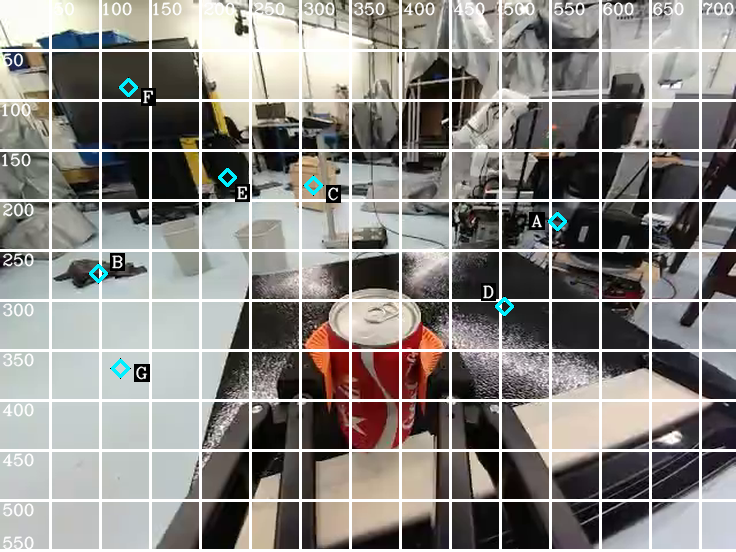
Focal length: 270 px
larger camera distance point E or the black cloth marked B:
point E
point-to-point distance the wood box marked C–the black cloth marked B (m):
2.26
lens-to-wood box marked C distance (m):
3.47
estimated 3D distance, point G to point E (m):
3.75
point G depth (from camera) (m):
1.37
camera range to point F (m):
2.77
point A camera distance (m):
2.94
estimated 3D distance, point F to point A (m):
4.73
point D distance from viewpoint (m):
0.37
